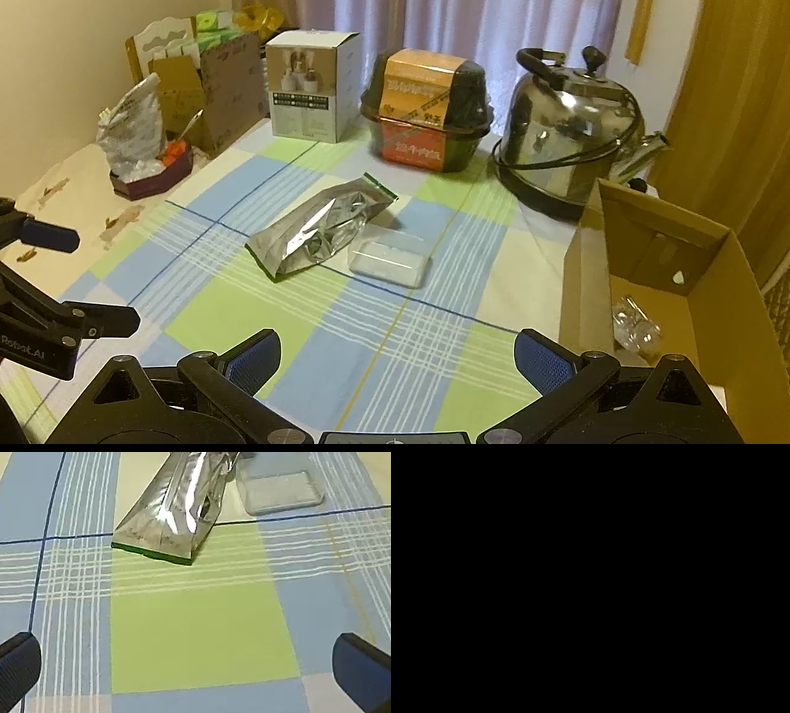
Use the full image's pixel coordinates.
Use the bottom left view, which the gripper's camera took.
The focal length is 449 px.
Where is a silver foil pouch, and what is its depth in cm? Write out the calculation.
Position in the image: (181, 493)
Endpoints: (159, 470), (220, 507)
Span in the image = sqrt((220 - 159)^2 + (507 - 470)^2) = 71 px
Real span ≈ 7.0 cm
Distance = focal length * real span / span in the image = 449 * 7.0 / 71 = 44.3 cm
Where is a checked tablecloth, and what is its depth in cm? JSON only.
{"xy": [196, 625], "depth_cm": 37.0}
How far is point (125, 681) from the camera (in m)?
0.335
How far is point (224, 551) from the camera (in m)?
0.427
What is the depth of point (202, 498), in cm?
42.3
